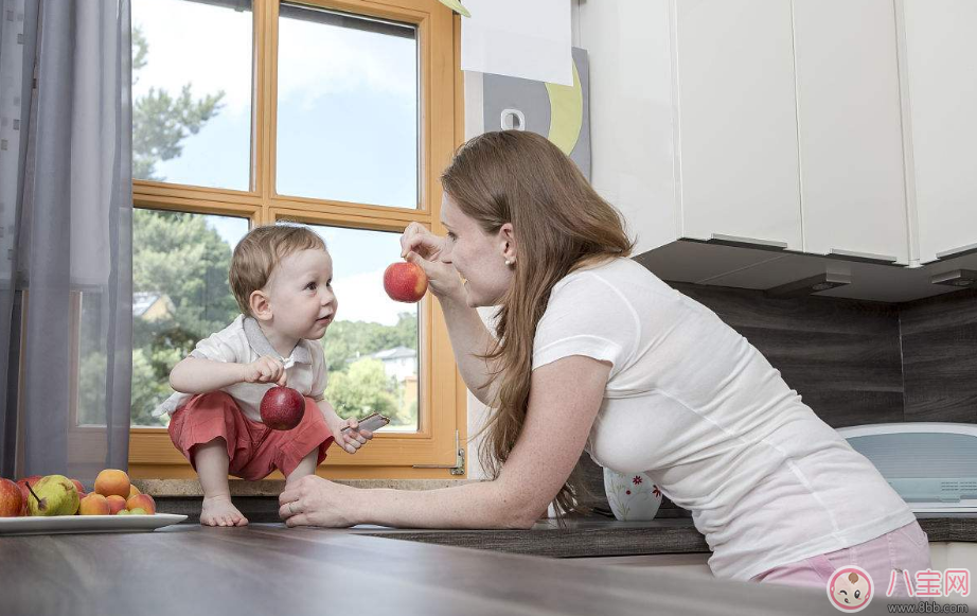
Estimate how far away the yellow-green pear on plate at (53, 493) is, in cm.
118.9
